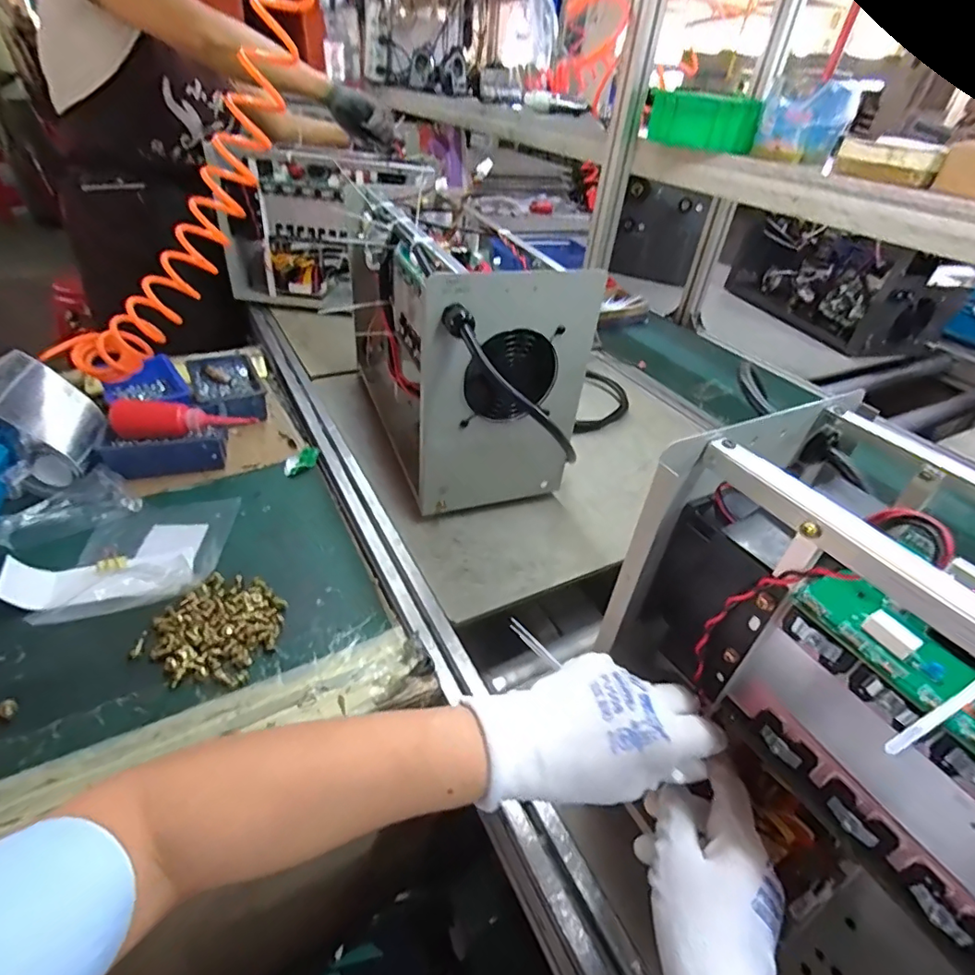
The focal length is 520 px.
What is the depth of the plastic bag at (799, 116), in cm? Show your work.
Edge pixels: (760, 120), (853, 120)
Actual size ≈ 14.5 cm
Apparent size = 853 - 760 = 93 px
Depth = focal length · actual size / apparent size = 520 · 14.5 / 93 = 81.1 cm
